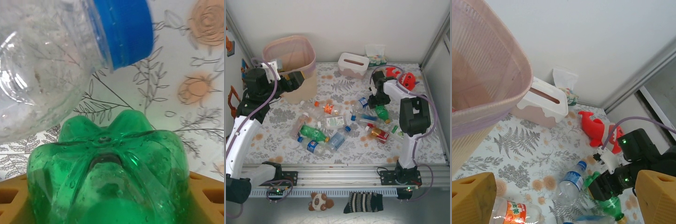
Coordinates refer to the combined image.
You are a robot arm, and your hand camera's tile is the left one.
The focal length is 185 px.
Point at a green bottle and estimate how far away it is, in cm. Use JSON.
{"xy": [108, 177], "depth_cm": 5.5}
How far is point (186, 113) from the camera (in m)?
0.118
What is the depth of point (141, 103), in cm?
11.3
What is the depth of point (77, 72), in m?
0.066
